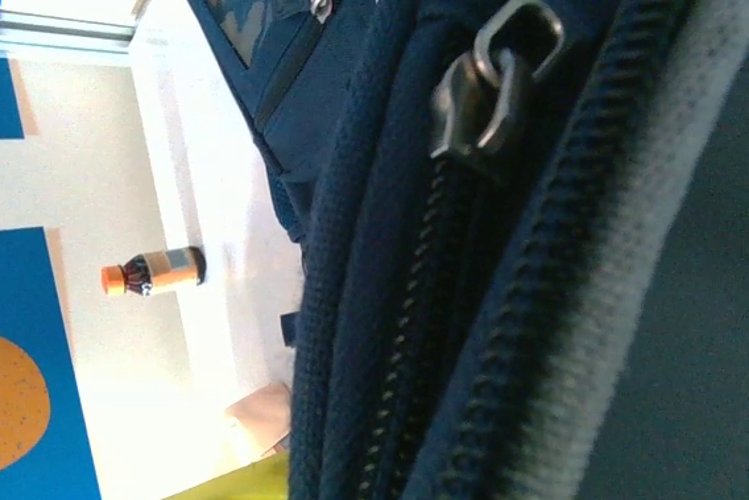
To remove the bottle @ [156, 272] from the shot by discarding one half, left or right, which half goes?
left
Hit the bottle @ [156, 272] sideways toward the farthest side edge of the frame. Which way is that, right or left?
right
Sliding the camera sideways to get the backpack @ [530, 111] out of the shot quickest, which way should it move, right or left?
left
